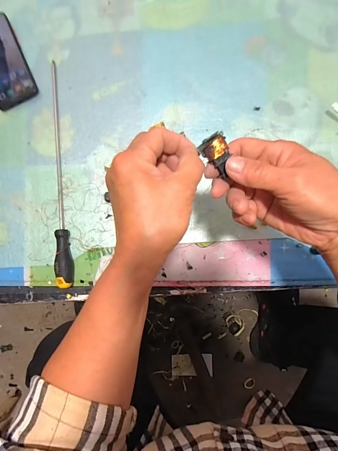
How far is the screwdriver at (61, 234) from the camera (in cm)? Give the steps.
Edges: (55, 63), (58, 288)
Physical size across the line of sight ≈ 37.8 cm
Size in pixels = √((58 - 55)² + (288 - 63)²) = 225 px
Focal length ≈ 270 px
Distance = focal length · physical size / size in pixels = 270 · 37.8 / 225 = 45.4 cm
